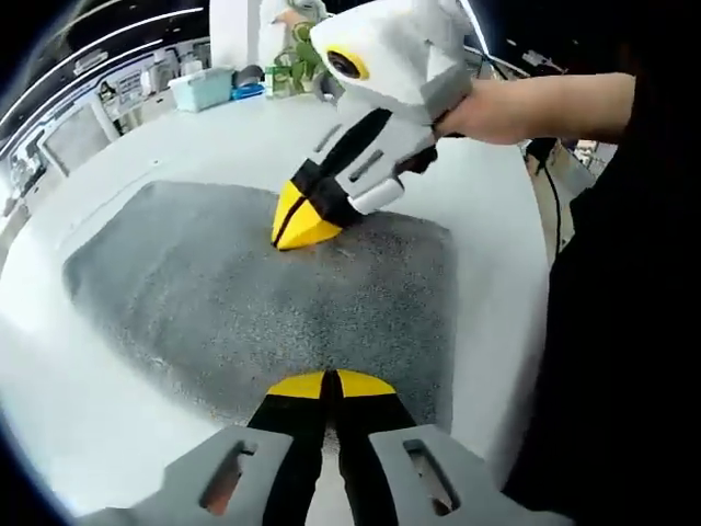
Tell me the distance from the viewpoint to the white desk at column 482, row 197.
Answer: Roughly 27.1 cm
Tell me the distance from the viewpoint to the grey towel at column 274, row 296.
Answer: Roughly 15.0 cm
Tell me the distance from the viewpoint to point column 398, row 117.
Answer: Roughly 11.8 cm
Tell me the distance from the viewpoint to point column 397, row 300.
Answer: Roughly 15.5 cm
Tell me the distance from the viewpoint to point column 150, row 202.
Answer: Roughly 21.2 cm
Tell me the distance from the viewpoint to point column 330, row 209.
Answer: Roughly 14.4 cm
